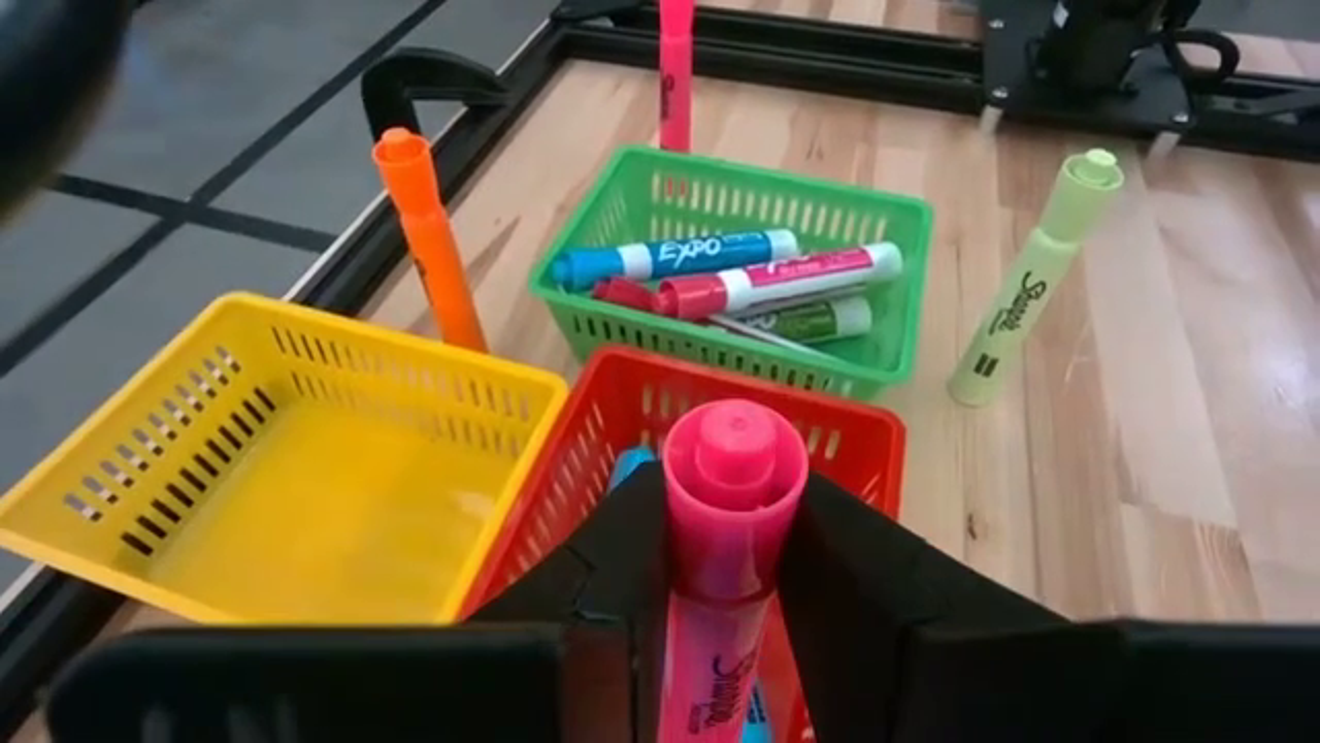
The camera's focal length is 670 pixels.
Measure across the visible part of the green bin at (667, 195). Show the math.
Physical size ≈ 15.1 cm
Opposite edges: (554, 245), (919, 296)
Apparent size = √((919 - 554)² + (296 - 245)²) = 369 px
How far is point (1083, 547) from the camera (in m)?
0.26
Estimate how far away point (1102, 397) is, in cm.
30.4
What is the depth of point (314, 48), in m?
2.33
